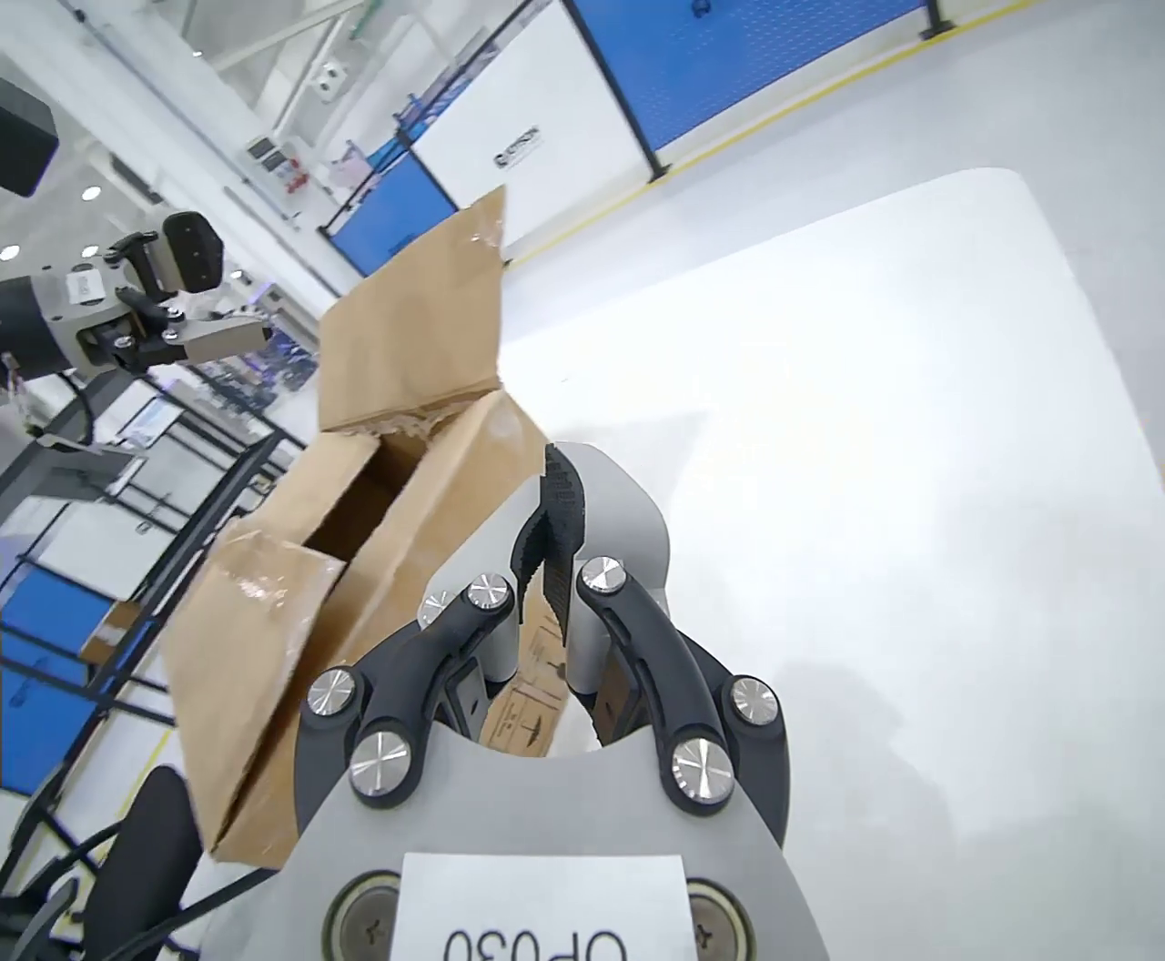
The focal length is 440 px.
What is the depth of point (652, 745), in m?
0.062
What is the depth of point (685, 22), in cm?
194.9
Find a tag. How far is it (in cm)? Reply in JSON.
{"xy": [462, 905], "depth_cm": 4.6}
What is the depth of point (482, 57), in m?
2.371
